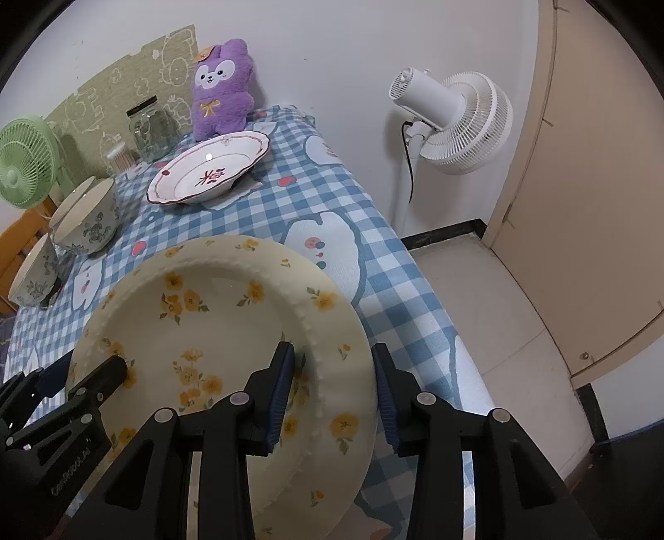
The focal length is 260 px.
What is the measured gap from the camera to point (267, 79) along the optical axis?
428 millimetres

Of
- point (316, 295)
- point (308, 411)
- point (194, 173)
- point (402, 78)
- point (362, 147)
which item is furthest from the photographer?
point (362, 147)

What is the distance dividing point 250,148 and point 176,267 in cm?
24.0

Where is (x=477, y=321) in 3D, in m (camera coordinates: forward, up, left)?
(0.926, -0.148, -0.610)

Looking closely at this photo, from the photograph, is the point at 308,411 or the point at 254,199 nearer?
the point at 308,411

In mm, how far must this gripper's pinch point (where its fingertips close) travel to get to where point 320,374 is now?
26

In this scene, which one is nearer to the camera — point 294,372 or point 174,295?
point 294,372

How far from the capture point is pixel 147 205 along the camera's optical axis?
0.295 meters

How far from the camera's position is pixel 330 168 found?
0.930ft

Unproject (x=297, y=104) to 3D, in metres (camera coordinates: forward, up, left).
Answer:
(0.504, 0.441, 0.078)

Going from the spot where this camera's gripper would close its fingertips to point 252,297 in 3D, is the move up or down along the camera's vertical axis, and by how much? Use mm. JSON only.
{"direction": "up", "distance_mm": 30}

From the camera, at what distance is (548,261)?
77.7 centimetres

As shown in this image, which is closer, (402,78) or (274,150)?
(274,150)

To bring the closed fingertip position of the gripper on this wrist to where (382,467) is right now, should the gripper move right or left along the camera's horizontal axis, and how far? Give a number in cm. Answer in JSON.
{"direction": "right", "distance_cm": 2.9}

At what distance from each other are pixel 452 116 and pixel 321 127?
0.330 metres

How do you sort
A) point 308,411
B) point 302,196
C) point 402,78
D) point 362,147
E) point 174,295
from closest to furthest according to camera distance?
1. point 308,411
2. point 174,295
3. point 302,196
4. point 402,78
5. point 362,147

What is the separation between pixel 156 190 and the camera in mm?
262

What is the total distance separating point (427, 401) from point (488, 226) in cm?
128.5

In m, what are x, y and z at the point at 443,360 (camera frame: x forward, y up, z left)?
(0.148, -0.048, -0.073)

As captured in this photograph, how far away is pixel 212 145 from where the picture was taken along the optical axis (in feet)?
1.058

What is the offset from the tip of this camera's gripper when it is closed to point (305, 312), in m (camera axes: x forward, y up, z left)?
(-0.006, 0.024, 0.013)

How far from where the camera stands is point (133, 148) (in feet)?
1.367

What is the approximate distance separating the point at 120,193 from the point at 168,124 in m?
0.182

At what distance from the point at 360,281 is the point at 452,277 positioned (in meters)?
1.016

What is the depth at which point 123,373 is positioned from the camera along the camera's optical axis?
12.0 cm

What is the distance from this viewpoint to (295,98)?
49.0cm

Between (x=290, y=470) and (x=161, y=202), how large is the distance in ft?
0.926
